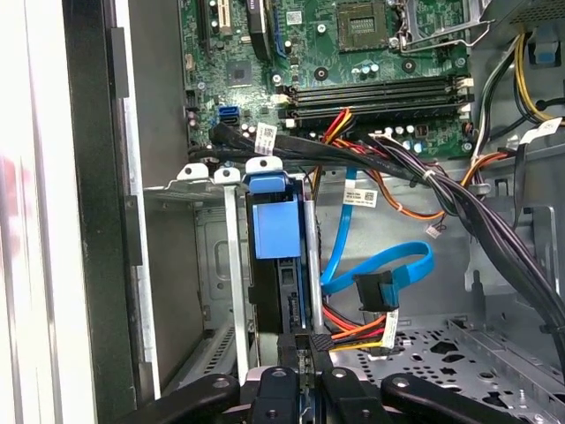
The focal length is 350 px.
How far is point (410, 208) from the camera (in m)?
0.311
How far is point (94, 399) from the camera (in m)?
0.155
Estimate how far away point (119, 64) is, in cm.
15.7
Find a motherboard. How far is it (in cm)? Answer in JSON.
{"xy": [283, 64], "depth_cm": 30.4}
